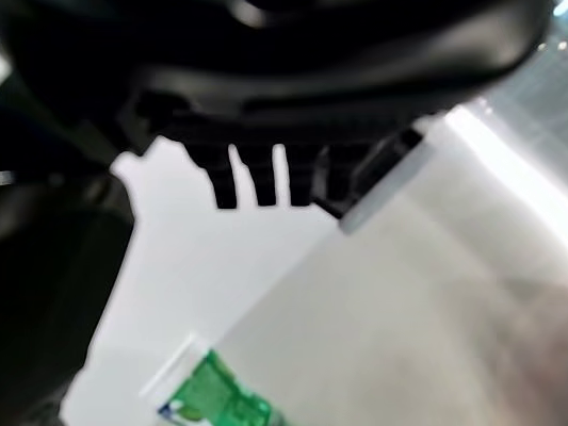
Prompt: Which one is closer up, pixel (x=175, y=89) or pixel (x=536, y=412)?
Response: I'd say pixel (x=175, y=89).

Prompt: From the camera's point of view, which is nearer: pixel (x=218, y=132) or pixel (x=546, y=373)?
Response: I'd say pixel (x=218, y=132).

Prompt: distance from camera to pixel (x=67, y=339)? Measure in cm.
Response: 5.9 cm or so.

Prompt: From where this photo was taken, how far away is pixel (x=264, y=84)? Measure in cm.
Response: Depth: 5.4 cm.

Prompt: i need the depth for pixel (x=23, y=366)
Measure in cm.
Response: Around 5.5 cm.

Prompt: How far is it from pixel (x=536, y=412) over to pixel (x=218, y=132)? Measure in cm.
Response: Roughly 15.8 cm in a straight line.

